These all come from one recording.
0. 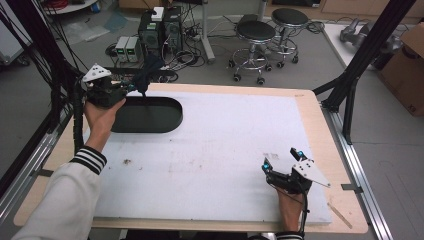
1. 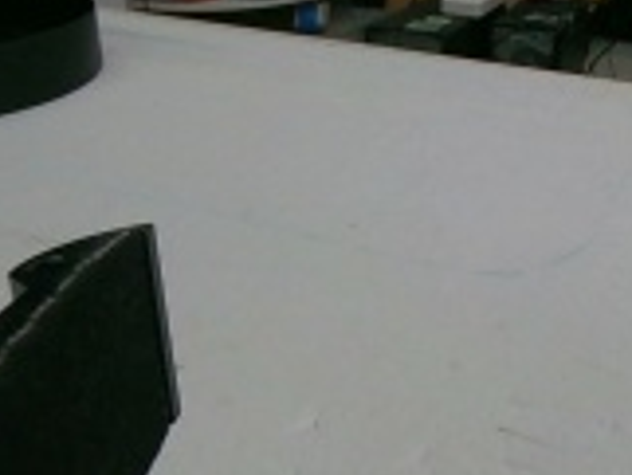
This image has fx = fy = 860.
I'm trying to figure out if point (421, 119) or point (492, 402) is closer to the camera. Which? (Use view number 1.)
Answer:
point (492, 402)
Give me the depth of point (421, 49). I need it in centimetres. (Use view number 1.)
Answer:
162.9
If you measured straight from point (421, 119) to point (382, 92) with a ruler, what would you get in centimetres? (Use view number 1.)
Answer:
4.2
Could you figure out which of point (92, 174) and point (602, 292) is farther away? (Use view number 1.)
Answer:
point (92, 174)
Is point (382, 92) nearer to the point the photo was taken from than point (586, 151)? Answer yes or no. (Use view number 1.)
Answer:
No.
